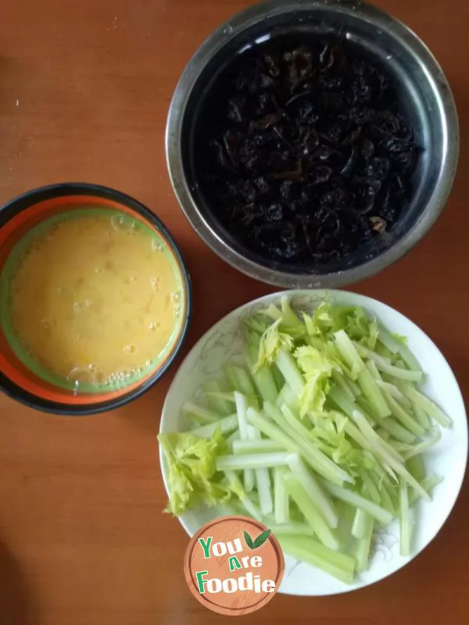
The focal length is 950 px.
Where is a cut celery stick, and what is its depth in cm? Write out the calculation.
Pixel: (244, 436)
Opposite edges: (237, 391), (249, 491)
Apparent span = sqrt((249 - 237)^2 + (491 - 391)^2) = 101 px
Actual span ≈ 6.7 cm
Depth = focal length * actual span / apparent span = 950 * 6.7 / 101 = 63.0 cm
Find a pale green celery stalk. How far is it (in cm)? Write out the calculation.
Pixel: (291, 444)
Opposite edges: (247, 412), (349, 480)
Apparent span = sqrt((349 - 247)^2 + (480 - 412)^2) = 123 px
Actual span ≈ 8.0 cm
Depth = focal length * actual span / apparent span = 950 * 8.0 / 123 = 61.8 cm
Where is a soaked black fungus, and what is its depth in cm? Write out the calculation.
Pixel: (305, 151)
Opposite edges: (284, 39), (325, 261)
Apparent span = sqrt((325 - 284)^2 + (261 - 39)^2) = 226 px
Actual span ≈ 14.1 cm
Depth = focal length * actual span / apparent span = 950 * 14.1 / 226 = 59.3 cm
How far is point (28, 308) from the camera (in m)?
0.626
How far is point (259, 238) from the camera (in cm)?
59.3
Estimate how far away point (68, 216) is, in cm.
62.0
